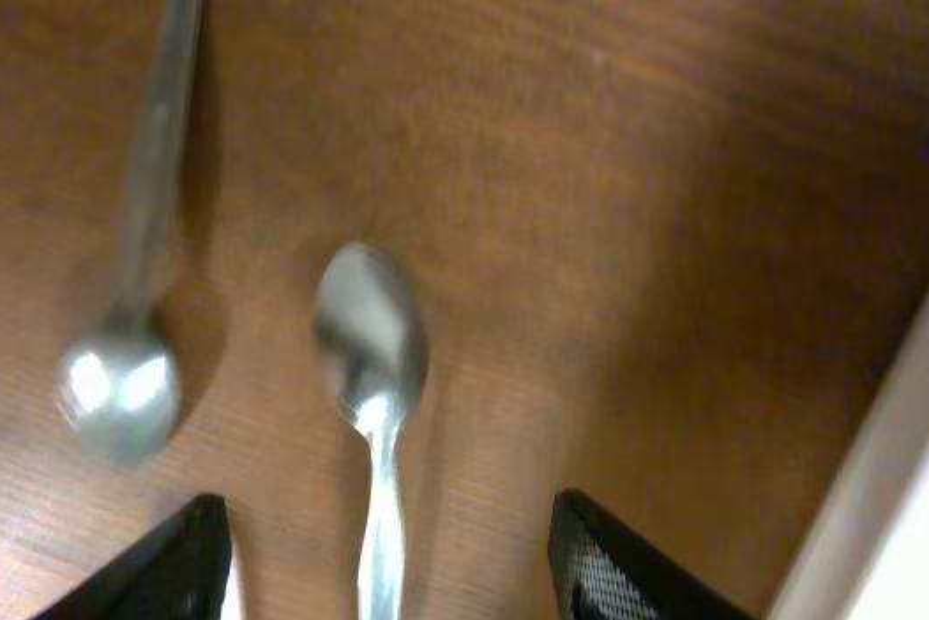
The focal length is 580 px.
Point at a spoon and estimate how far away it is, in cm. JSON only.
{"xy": [366, 324], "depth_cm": 14.1}
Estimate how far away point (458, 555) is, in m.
0.148
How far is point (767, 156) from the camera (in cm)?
13.2
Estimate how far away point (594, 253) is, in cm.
13.8
